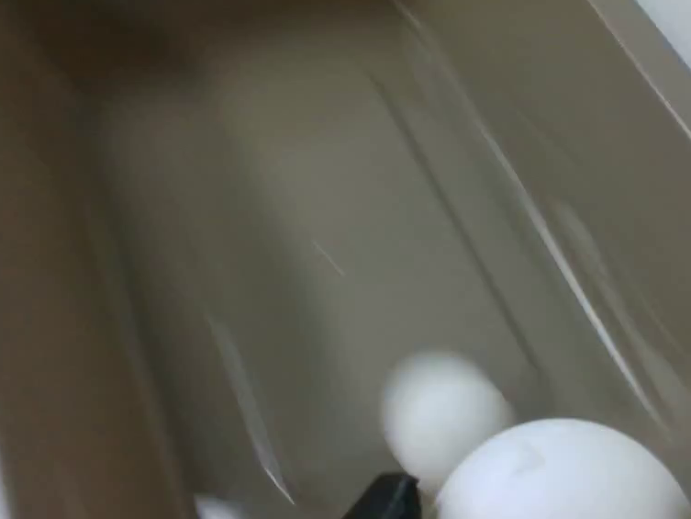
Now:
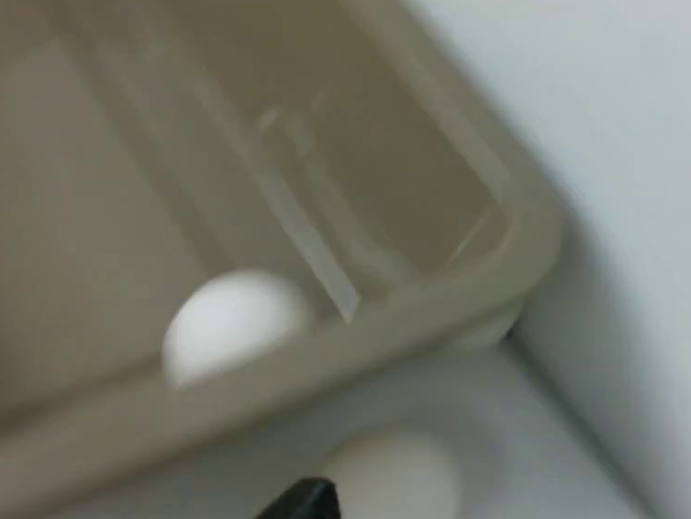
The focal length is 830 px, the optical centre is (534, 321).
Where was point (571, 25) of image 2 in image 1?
out of view
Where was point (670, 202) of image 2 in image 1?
out of view
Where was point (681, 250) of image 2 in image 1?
out of view
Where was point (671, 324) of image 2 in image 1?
out of view
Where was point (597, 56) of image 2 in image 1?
out of view
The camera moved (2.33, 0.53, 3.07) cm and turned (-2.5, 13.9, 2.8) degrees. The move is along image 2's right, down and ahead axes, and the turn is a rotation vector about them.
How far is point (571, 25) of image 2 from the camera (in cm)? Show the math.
In image 1: out of view, so can't triangulate
Depth ≈ 22.1 cm
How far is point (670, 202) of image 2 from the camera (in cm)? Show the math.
In image 1: out of view, so can't triangulate
Depth ≈ 22.3 cm
